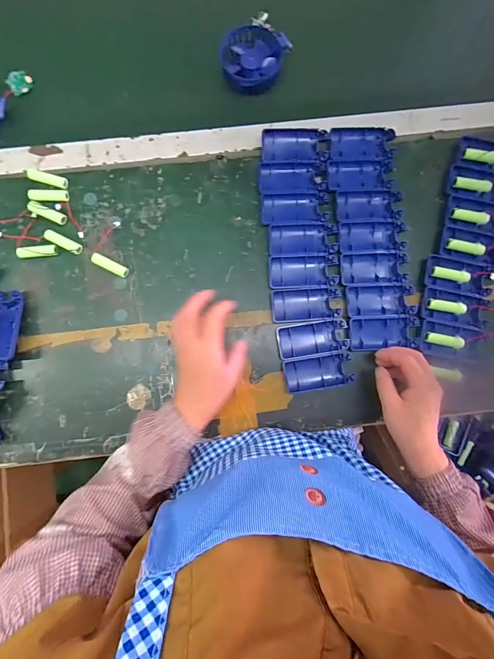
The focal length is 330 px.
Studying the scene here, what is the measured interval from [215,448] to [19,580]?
212 millimetres

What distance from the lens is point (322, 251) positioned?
1.471ft

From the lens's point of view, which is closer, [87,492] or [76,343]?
[87,492]

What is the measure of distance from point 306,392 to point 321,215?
248mm

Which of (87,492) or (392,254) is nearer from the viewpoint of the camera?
(87,492)

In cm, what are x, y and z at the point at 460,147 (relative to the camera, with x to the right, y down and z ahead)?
(30.6, -26.1, 47.0)

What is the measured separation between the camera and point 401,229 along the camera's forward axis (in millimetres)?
463

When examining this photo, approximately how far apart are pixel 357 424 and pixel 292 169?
1.218ft

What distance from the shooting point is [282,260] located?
0.454 m

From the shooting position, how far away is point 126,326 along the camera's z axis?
1.481 feet

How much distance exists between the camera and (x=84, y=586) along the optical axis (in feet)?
0.902

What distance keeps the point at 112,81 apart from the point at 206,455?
0.648 metres

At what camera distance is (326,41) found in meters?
0.608

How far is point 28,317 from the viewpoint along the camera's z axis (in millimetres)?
450

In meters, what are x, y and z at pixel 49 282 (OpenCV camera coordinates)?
(-0.274, -0.065, 0.455)

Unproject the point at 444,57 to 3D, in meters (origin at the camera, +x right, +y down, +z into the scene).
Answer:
(0.376, -0.519, 0.624)

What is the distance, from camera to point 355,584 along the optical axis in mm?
213

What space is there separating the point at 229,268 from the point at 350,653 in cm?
39.4

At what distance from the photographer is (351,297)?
449mm

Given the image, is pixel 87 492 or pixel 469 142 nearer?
pixel 87 492

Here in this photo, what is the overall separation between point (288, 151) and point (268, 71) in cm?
12.2
